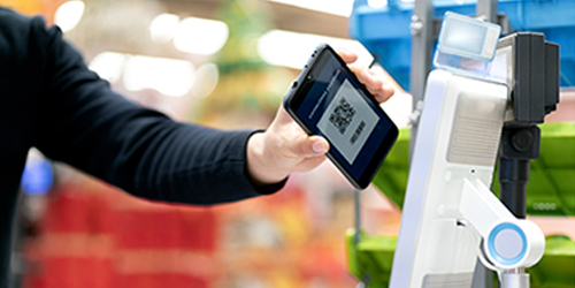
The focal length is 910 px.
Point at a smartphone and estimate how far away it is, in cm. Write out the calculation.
Location: (342, 115)
Endpoints: (307, 62), (376, 172)
Apparent size = √((376 − 307)² + (172 − 62)²) = 130 px
Physical size ≈ 13.8 cm
Distance from the camera = focal length × physical size / apparent size = 910 × 13.8 / 130 = 96.6 cm
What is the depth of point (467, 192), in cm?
90.2
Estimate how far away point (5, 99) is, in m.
1.205
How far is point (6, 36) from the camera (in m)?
1.225
